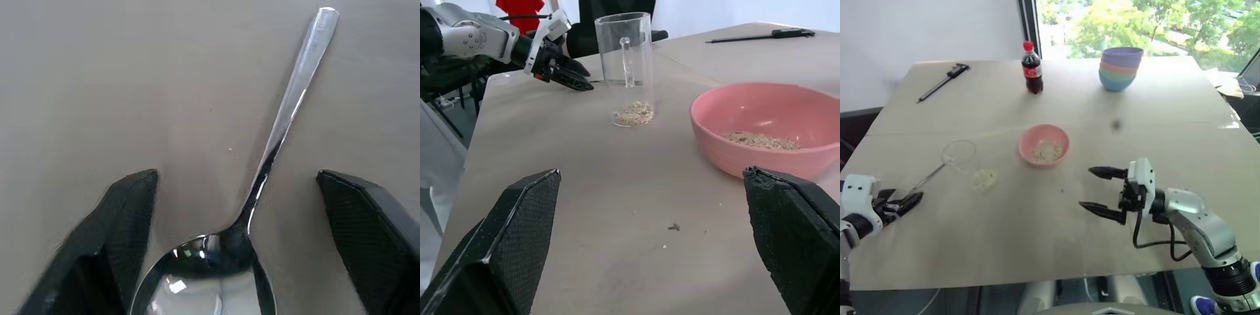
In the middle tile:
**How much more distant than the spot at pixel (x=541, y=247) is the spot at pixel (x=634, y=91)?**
approx. 24.2 cm

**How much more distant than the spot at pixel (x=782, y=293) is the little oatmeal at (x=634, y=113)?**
approx. 26.7 cm

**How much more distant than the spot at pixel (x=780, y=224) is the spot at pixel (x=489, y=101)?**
approx. 39.5 cm

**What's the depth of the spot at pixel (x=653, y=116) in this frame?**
approx. 35.5 cm

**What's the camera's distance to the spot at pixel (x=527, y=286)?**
approx. 6.8 cm

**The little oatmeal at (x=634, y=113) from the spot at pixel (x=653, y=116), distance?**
approx. 2.9 cm

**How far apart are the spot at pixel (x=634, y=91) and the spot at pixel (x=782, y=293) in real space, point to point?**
approx. 27.9 cm

